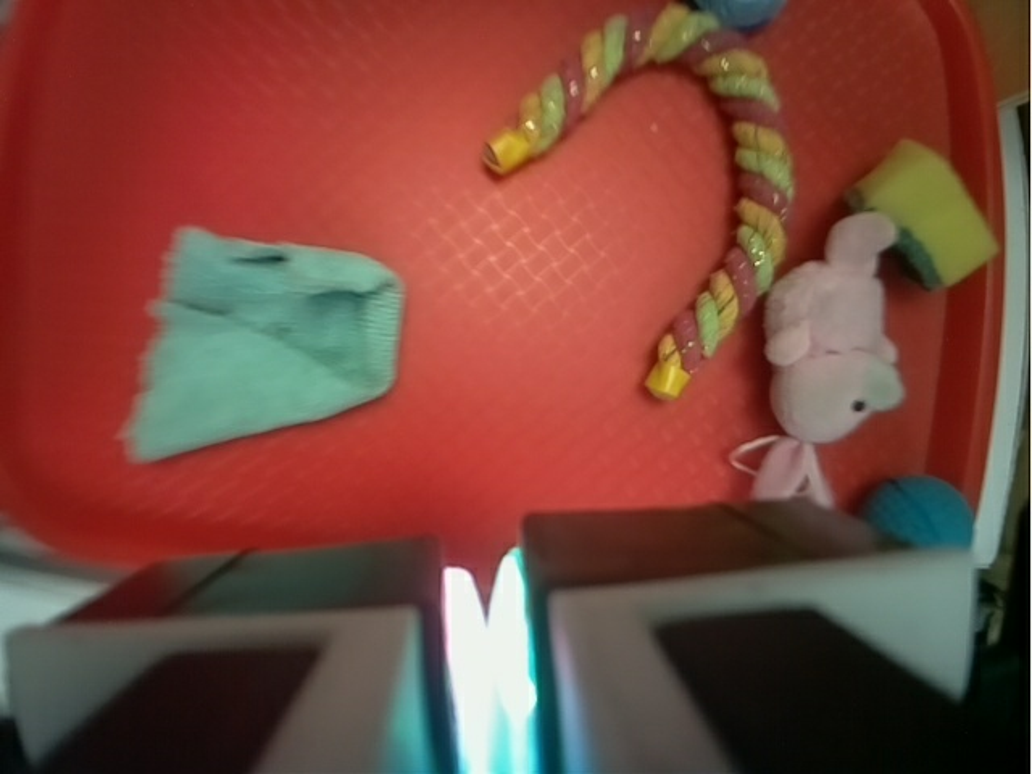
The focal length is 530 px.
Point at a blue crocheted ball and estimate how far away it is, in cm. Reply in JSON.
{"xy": [915, 508], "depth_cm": 18.9}
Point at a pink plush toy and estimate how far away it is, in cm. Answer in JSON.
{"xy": [829, 350], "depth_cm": 18.1}
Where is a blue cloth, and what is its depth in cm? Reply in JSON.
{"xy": [278, 337], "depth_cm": 19.4}
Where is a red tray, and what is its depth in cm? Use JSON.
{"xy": [313, 121], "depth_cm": 19.8}
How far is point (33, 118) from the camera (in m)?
0.195
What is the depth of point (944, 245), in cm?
17.9
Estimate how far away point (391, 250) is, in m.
0.202
